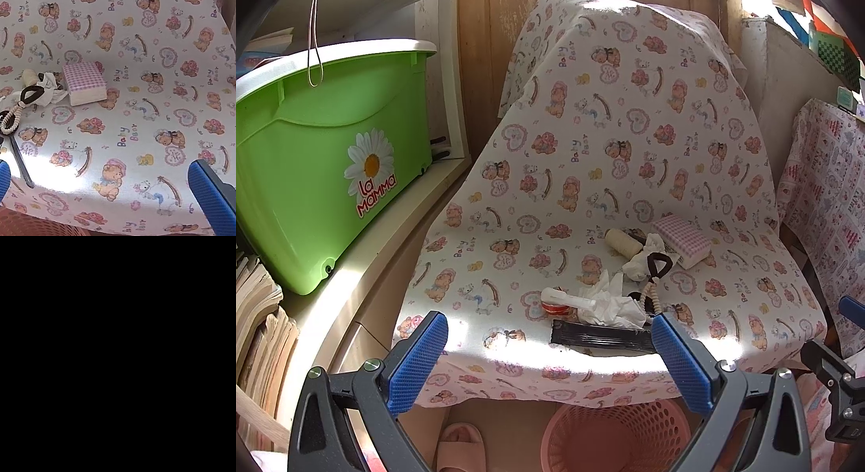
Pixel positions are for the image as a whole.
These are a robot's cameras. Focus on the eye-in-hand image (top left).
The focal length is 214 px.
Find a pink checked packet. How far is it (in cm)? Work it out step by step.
Pixel: (84, 84)
Opposite edges: (66, 86), (103, 78)
Size in the image = √((103 - 66)² + (86 - 78)²) = 38 px
True size ≈ 5.2 cm
Distance = focal length × true size / size in the image = 214 × 5.2 / 38 = 29.3 cm
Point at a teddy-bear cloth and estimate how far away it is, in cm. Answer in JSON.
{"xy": [135, 45], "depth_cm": 35.0}
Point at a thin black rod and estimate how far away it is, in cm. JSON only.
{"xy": [22, 161], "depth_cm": 21.5}
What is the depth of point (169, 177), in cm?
20.5
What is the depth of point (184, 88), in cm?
33.3
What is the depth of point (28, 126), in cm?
26.1
